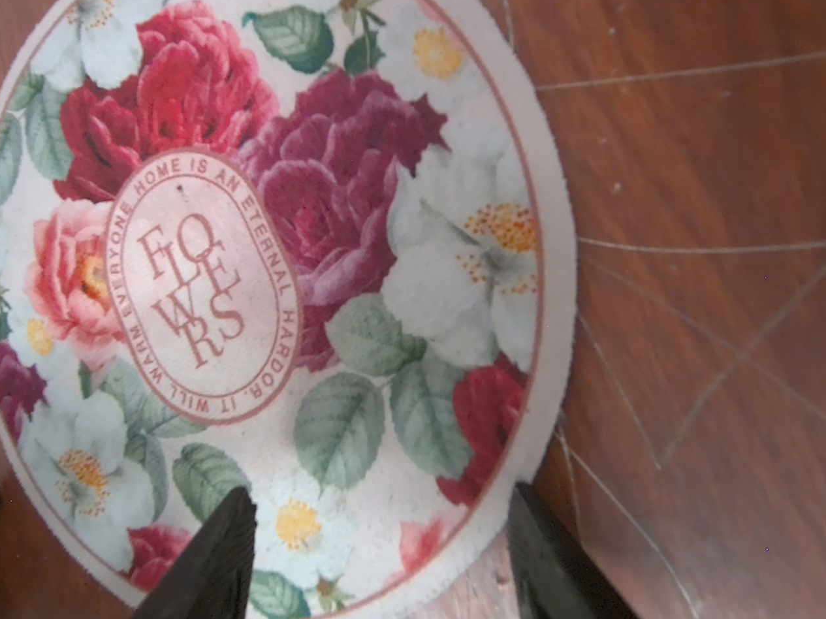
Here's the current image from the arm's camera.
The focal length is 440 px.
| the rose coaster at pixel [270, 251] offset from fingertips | 30 millimetres to the left, 41 millimetres up, 38 millimetres forward. |
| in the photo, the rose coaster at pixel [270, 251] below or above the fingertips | Above. |
